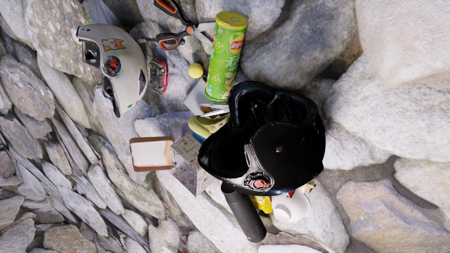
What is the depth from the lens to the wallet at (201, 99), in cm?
91.0
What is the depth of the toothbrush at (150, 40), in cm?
90.6
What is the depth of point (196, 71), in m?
0.84
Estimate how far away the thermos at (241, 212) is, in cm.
96.1
